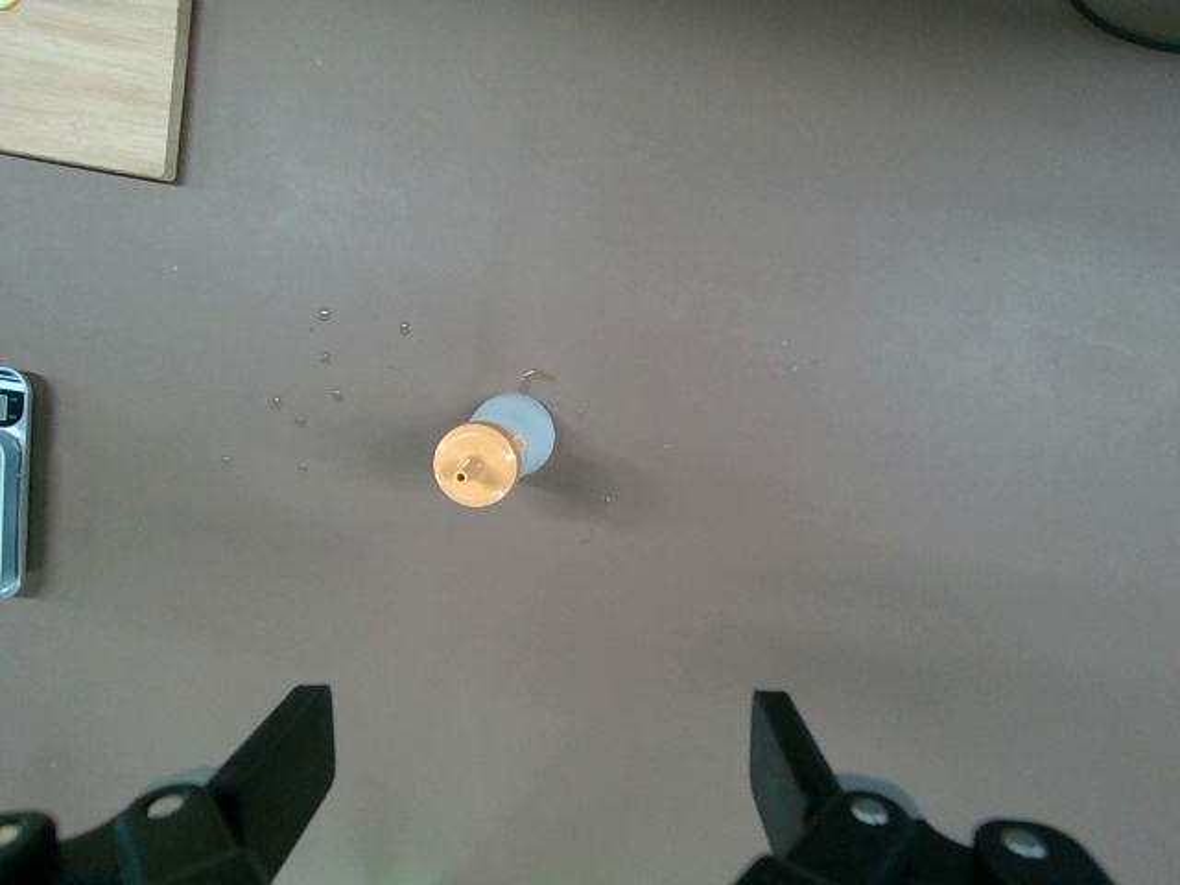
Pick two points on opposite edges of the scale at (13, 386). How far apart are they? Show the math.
Real size ≈ 19.4 cm
Edge pixels: (16, 371), (16, 592)
Size in pixels = 592 - 371 = 221 px
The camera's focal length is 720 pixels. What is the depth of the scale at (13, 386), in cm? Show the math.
Depth = focal length * real size / size in pixels = 720 * 19.4 / 221 = 63.2 cm
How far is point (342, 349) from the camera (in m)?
0.601
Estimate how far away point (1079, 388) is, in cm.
58.5
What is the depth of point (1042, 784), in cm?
63.5
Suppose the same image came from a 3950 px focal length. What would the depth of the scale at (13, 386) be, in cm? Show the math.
Depth = focal length * real size / size in pixels = 3950 * 19.4 / 221 = 346.7 cm
